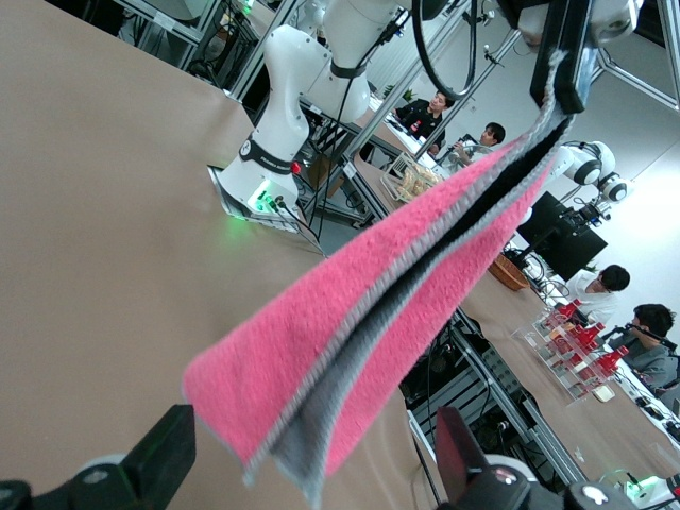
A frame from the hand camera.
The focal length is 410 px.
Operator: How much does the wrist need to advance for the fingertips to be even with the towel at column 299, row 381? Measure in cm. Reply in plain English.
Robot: In the pointing direction, the distance still to close between the jaws and the towel at column 299, row 381 is 0.7 cm.
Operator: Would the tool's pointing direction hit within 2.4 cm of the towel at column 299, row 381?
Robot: Yes.
